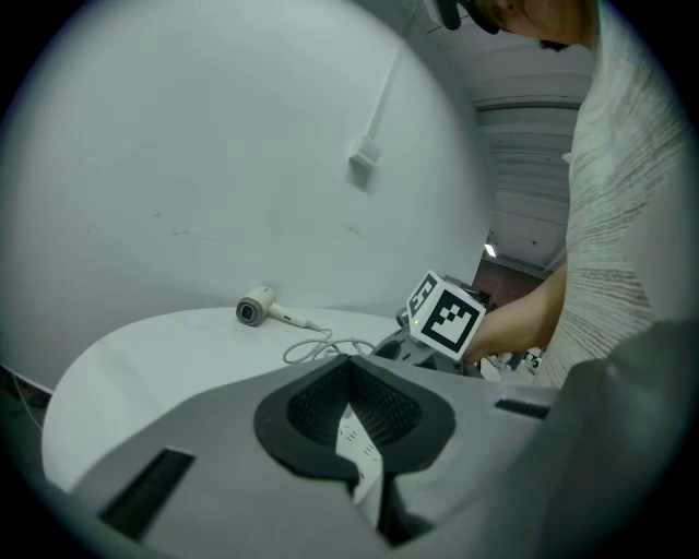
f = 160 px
<question>Pixel (422, 246) further away than pixel (218, 237)? Format: JSON</question>
<answer>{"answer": true}</answer>
<question>I'm trying to figure out if pixel (382, 329) or pixel (244, 343) is closer to the camera. Which? Format: JSON</question>
<answer>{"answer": "pixel (244, 343)"}</answer>
<question>What depth would a depth sensor at the camera report for pixel (305, 325) (centimeters)? Format: JSON</question>
<answer>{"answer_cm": 44.3}</answer>
